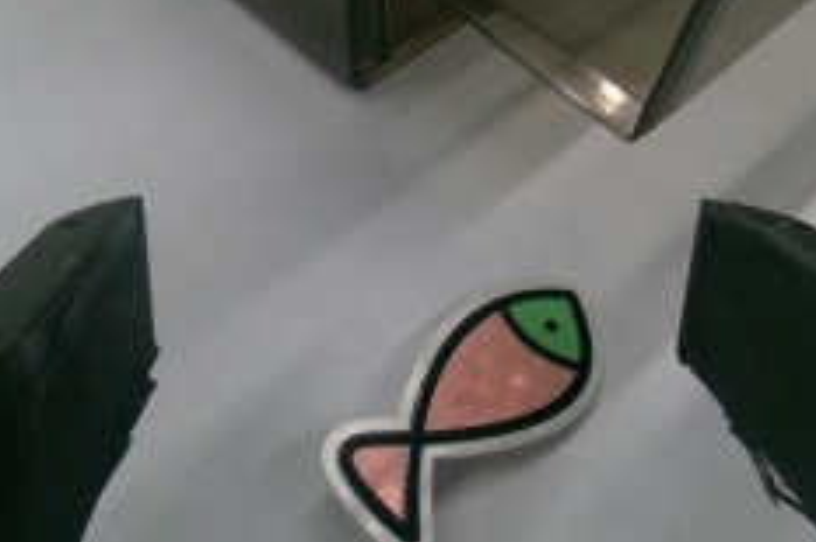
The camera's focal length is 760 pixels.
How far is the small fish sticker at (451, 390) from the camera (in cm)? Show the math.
Actual size ≈ 1.8 cm
Opposite edges: (421, 357), (503, 448)
Size in the image = √((503 - 421)² + (448 - 357)²) = 122 px
Distance = focal length · actual size / size in the image = 760 · 1.8 / 122 = 11.2 cm
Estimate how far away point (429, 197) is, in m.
0.149
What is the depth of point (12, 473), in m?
0.064
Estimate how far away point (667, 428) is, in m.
0.120
